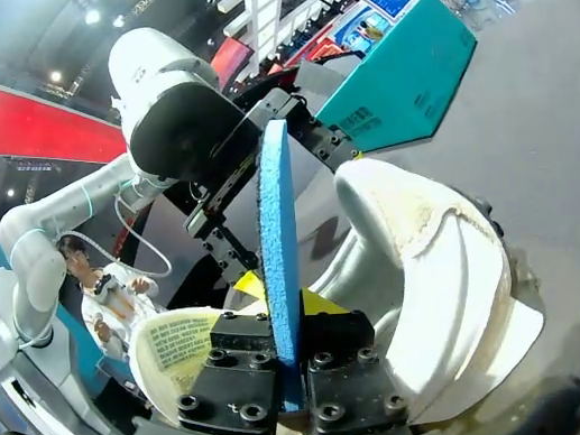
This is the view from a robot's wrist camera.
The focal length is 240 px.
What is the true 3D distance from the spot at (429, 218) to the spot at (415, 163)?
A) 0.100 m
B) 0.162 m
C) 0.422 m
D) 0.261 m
D
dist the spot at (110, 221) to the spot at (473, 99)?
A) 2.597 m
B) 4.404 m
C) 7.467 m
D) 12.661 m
C
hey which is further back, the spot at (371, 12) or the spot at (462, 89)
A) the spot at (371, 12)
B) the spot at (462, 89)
A
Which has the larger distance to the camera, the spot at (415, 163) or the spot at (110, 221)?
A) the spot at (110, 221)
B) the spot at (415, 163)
A
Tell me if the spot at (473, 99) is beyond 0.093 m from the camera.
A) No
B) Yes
B
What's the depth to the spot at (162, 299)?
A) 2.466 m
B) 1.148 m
A
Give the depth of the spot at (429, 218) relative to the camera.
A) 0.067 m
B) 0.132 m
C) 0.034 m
A
